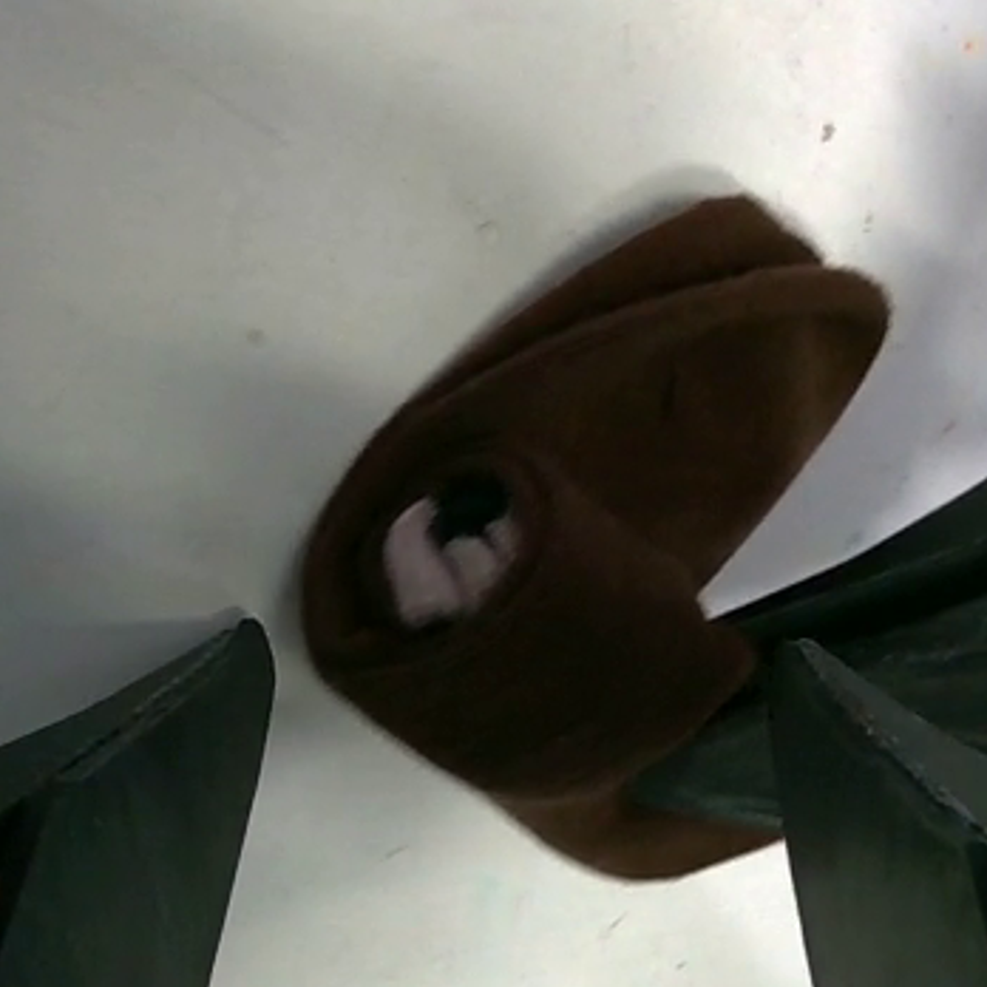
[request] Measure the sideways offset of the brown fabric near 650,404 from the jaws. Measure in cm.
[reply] right 1.9cm
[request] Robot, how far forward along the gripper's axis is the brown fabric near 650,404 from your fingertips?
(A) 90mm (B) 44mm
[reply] B
